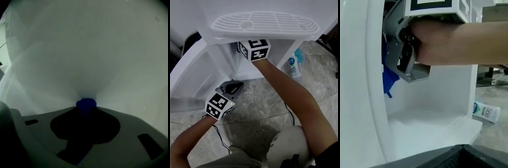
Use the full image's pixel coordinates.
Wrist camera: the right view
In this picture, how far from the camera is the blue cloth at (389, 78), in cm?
Roughly 20.7 centimetres from the viewpoint.
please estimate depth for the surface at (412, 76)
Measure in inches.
Around 7.3 inches.
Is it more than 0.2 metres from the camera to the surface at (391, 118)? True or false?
true
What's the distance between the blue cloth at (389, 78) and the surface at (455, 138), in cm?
About 19.6 centimetres apart.
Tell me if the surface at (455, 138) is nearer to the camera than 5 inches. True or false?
false
